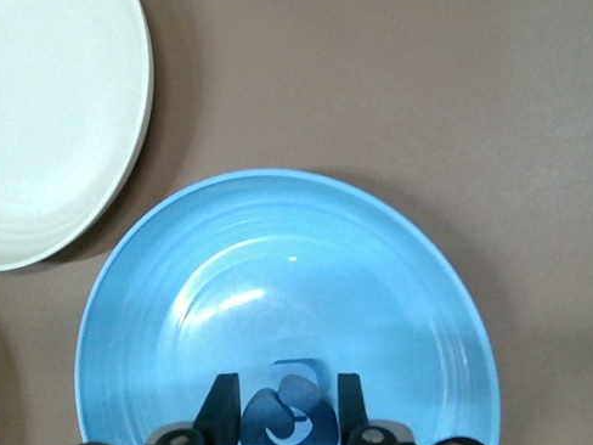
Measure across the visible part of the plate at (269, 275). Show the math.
True span ≈ 18.3 cm
Edges: (84, 314), (474, 306)
Span in the image = √((474 − 84)² + (314 − 306)²) = 390 px
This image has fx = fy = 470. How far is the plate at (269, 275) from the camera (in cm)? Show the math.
Distance from the camera = focal length × true span / span in the image = 470 × 18.3 / 390 = 22.1 cm
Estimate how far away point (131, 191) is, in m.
0.26
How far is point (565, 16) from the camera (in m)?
0.20
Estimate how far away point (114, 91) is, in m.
0.26
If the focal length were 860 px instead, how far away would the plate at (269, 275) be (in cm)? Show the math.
Distance from the camera = focal length × true span / span in the image = 860 × 18.3 / 390 = 40.4 cm
